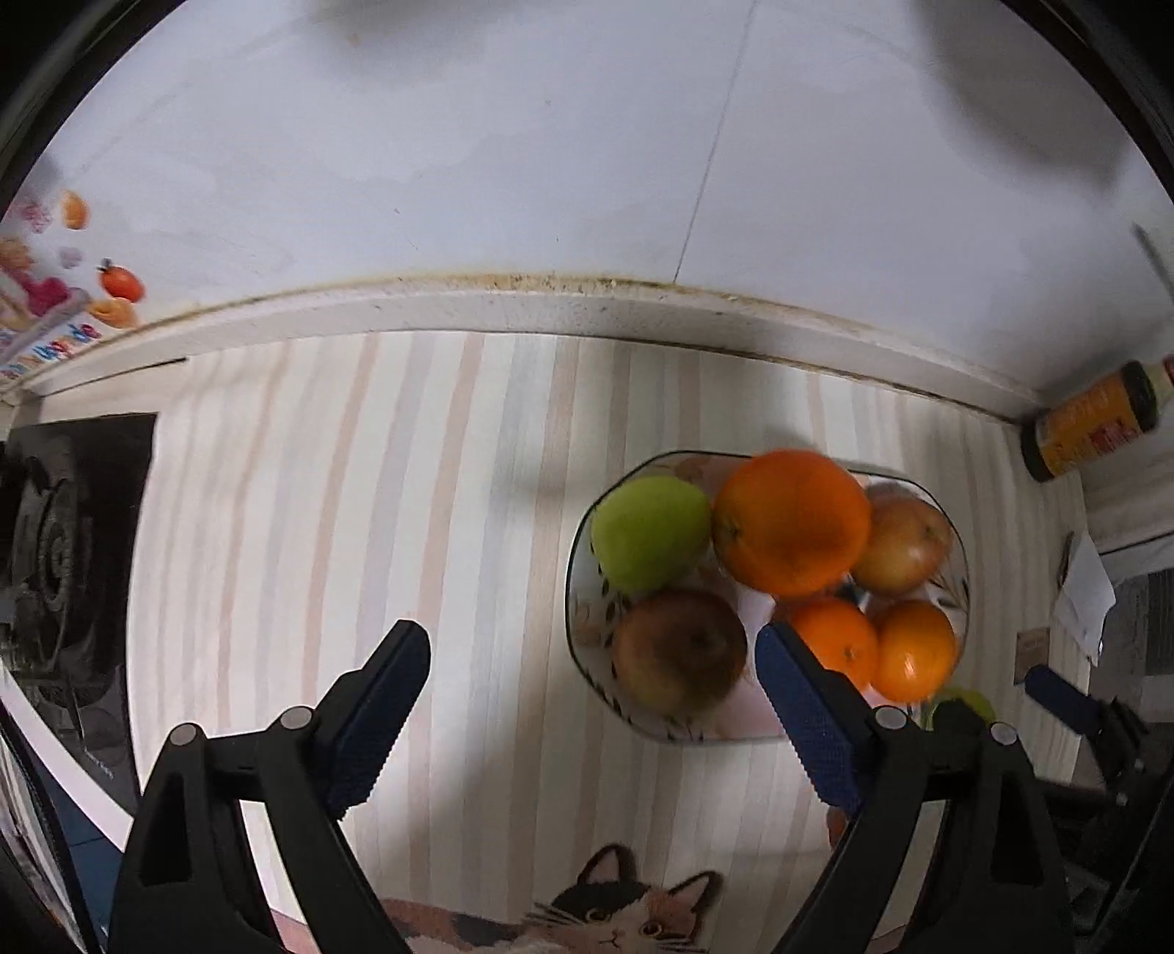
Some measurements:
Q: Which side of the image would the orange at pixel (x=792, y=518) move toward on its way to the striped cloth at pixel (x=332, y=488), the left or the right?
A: left
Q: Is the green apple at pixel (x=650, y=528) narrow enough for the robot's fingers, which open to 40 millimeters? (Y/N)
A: N
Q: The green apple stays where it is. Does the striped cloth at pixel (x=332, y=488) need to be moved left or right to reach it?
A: right
